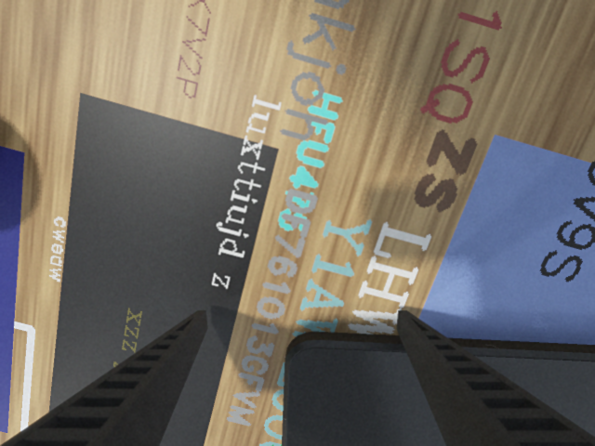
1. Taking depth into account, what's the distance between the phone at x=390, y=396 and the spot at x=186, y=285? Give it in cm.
Roughly 8.1 cm.
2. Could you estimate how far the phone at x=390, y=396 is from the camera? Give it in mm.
Roughly 105 mm.
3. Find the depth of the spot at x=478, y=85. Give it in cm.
Roughly 8.9 cm.
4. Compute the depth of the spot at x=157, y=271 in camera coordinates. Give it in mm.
Roughly 105 mm.
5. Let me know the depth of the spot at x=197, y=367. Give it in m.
Roughly 0.114 m.
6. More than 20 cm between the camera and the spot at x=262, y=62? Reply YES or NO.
NO.
